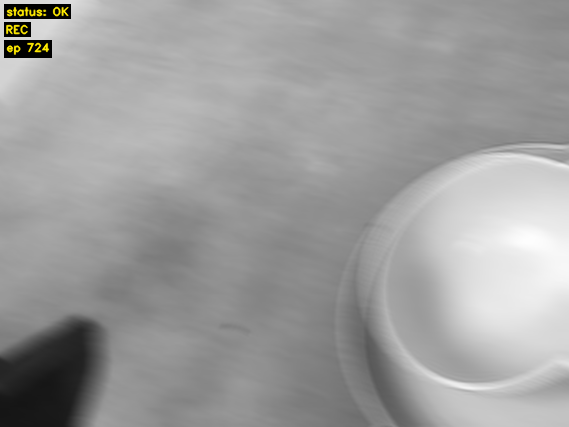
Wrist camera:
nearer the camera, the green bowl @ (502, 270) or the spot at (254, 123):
green bowl @ (502, 270)
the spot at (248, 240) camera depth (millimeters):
536
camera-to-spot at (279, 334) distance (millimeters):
477
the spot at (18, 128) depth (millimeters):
792
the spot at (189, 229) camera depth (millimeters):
574
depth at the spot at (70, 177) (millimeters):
696
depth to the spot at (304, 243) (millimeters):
506
